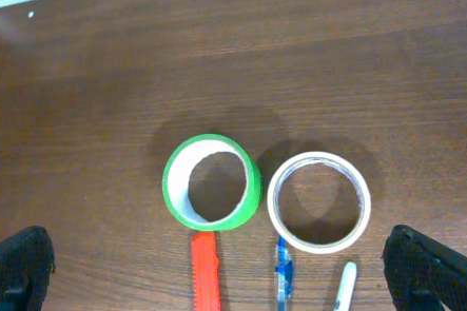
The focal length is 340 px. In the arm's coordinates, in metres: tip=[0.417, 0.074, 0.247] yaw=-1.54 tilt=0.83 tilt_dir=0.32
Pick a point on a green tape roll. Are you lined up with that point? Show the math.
Green tape roll: pixel (201, 146)
Going straight down, the gripper lands at: (296, 242)
Offset right in the picture ≈ -0.087 m
Offset up in the picture ≈ 0.093 m
Picture right, in the arm's axes = (cos(yaw), sin(yaw)) = (cos(-1.54), sin(-1.54)) = (0.031, -1.000)
Picture up, in the arm's axes = (-sin(yaw), cos(yaw)) = (1.000, 0.031)
Move = offset right * picture right + offset up * picture up = -0.087 * (0.031, -1.000) + 0.093 * (1.000, 0.031) = (0.090, 0.090) m
Target = tip + move = (0.417, 0.074) + (0.090, 0.090) = (0.507, 0.164) m
Distance to move = sqrt(0.090^2 + 0.090^2) = 0.127 m
Lined up (within 0.02 m)? 0.127 >= 0.02, so no
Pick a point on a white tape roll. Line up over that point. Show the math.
White tape roll: pixel (313, 157)
Going straight down, the gripper lands at: (296, 242)
Offset right in the picture ≈ 0.021 m
Offset up in the picture ≈ 0.078 m
Picture right, in the arm's axes = (cos(yaw), sin(yaw)) = (cos(-1.54), sin(-1.54)) = (0.031, -1.000)
Picture up, in the arm's axes = (-sin(yaw), cos(yaw)) = (1.000, 0.031)
Move = offset right * picture right + offset up * picture up = 0.021 * (0.031, -1.000) + 0.078 * (1.000, 0.031) = (0.079, -0.019) m
Target = tip + move = (0.417, 0.074) + (0.079, -0.019) = (0.496, 0.055) m
Distance to move = sqrt(0.079^2 + (-0.019)^2) = 0.081 m
Already lined up (within 0.02 m)? 0.081 >= 0.02, so no
